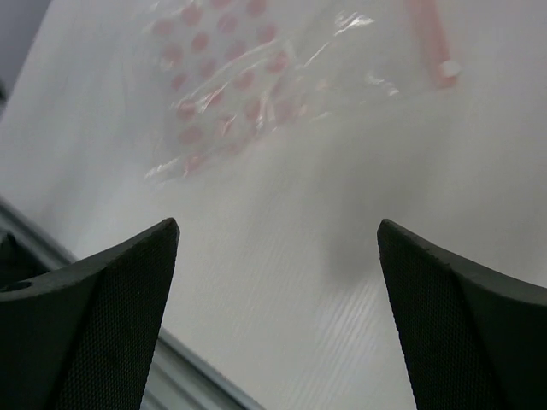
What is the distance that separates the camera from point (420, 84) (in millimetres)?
324

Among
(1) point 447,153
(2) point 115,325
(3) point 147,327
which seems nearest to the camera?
(2) point 115,325

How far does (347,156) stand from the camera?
335 mm

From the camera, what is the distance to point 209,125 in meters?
0.407

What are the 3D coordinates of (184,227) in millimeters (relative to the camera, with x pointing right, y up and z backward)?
(-107, -43, -389)

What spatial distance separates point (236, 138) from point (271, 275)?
161mm

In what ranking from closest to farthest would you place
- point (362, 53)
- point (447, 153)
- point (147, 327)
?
point (147, 327) → point (447, 153) → point (362, 53)

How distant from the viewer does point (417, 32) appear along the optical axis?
33.9cm

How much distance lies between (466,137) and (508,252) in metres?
0.106

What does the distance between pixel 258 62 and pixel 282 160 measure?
128 millimetres

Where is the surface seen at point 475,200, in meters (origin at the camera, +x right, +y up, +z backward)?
(0.173, -0.009, -0.284)

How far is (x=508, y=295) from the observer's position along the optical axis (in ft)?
0.219

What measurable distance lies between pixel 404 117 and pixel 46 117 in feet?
1.752

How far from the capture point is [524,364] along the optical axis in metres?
0.060

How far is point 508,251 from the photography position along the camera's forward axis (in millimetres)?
267

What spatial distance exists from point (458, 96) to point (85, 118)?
49.0 centimetres

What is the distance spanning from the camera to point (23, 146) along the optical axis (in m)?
0.538

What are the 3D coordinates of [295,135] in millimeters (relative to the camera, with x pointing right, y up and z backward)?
(21, 60, -361)

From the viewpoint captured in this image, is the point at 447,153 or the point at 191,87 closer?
the point at 447,153

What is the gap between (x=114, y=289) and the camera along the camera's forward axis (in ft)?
0.301

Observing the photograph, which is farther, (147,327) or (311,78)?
(311,78)

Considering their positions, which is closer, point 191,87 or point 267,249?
point 267,249

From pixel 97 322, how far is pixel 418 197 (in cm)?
28.2
